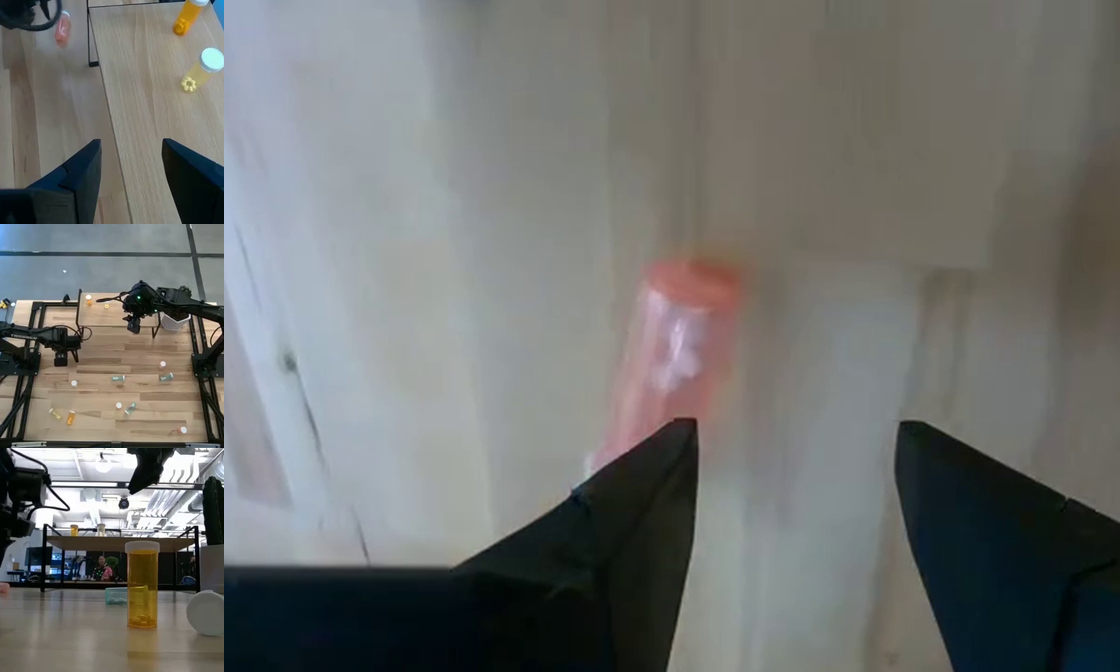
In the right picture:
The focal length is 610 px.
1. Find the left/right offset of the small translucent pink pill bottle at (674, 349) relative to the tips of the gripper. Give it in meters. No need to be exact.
Left 0.03 meters.
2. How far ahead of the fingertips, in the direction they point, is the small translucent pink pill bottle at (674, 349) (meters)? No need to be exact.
0.04 meters.
